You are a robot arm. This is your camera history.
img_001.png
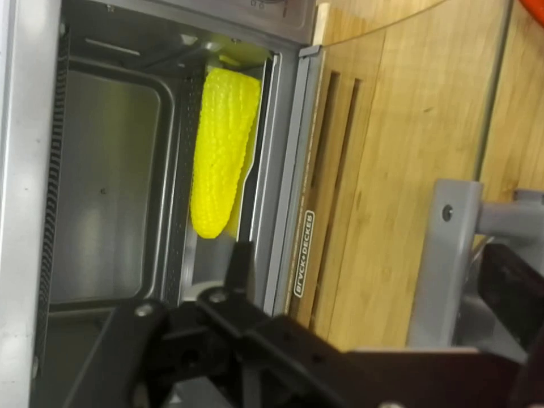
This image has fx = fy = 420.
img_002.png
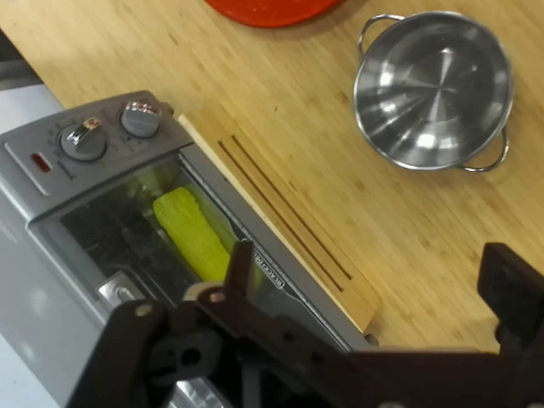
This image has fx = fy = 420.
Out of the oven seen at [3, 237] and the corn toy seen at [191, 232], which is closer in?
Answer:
The oven
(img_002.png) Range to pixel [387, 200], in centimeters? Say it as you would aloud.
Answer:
Forty-three centimetres
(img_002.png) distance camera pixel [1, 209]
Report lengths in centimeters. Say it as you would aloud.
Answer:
Thirty-six centimetres
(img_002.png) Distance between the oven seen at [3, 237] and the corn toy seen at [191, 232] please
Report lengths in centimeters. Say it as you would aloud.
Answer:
Eighteen centimetres
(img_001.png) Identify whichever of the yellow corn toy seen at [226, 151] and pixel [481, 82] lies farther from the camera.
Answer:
The yellow corn toy seen at [226, 151]
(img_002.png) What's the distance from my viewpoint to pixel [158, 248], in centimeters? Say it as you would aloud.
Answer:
Fifty-six centimetres
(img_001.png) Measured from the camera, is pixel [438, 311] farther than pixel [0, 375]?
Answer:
No
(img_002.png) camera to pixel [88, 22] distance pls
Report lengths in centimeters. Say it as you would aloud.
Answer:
Fifty-seven centimetres
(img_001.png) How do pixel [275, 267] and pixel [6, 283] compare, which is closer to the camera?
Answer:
Pixel [6, 283]
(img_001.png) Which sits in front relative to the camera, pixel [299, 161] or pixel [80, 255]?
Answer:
Pixel [299, 161]
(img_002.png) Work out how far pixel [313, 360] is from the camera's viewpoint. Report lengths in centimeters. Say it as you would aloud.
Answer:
Eight centimetres
